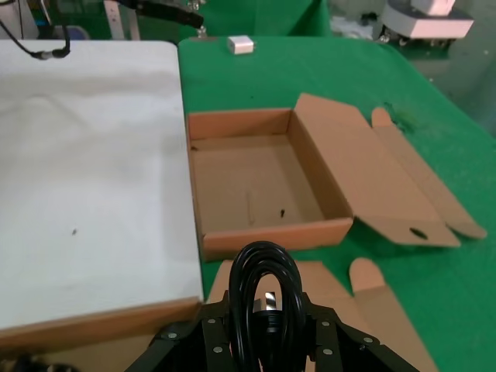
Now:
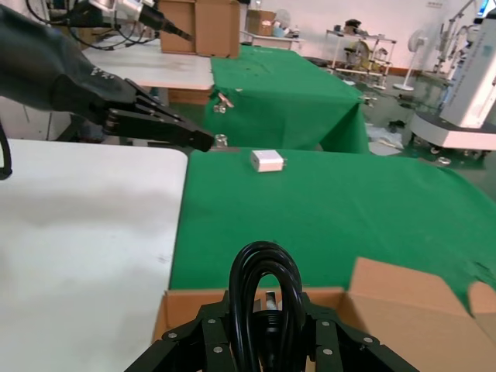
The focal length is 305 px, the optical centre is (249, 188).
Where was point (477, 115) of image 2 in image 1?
[445, 1]
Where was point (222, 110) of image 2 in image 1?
[196, 7]
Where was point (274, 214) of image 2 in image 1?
[249, 81]
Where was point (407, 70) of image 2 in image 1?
out of view
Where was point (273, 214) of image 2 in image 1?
[248, 81]
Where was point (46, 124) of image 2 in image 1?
[18, 34]
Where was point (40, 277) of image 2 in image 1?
[103, 121]
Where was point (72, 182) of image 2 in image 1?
[94, 68]
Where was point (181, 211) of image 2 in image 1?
[182, 83]
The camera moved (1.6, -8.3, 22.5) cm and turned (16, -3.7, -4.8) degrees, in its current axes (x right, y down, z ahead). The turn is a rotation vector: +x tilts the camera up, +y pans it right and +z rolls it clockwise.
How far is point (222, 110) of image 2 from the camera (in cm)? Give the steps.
Same point in image 1: (196, 7)
Lens distortion: small
Without the rotation = (196, 7) rotated by (-16, 3.7, 4.8) degrees = (231, 106)
Parallax in x = 231 − 222 = 9 px, too small to triangulate
Estimated depth ≈ 108.7 cm
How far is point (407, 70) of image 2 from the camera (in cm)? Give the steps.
Same point in image 1: out of view, so can't triangulate
Estimated depth ≈ 550.2 cm
